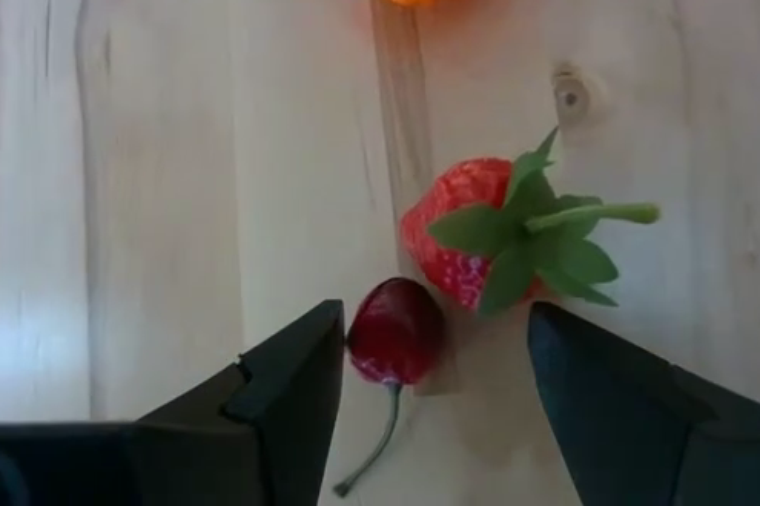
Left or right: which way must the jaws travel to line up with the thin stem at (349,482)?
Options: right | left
left
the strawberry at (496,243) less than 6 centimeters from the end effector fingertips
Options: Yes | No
Yes
